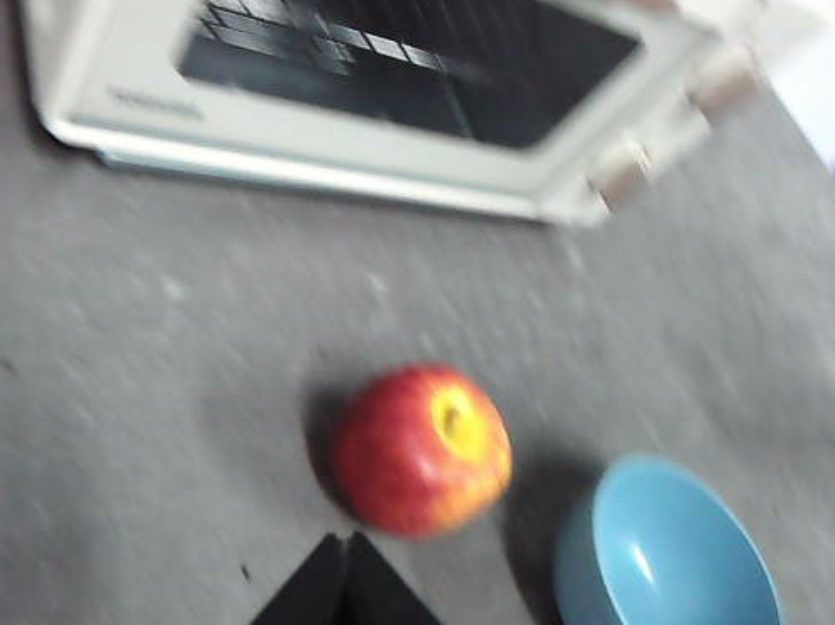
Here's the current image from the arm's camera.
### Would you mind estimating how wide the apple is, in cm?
The apple is approximately 7.8 centimeters in width.

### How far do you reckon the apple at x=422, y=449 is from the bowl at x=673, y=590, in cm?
Straight-line distance, the apple to the bowl: 19.8 centimeters.

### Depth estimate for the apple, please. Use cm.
The distance from the camera to the apple is 31.1 centimeters.

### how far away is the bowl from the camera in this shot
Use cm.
Measured from the camera, the bowl is 41.5 centimeters away.

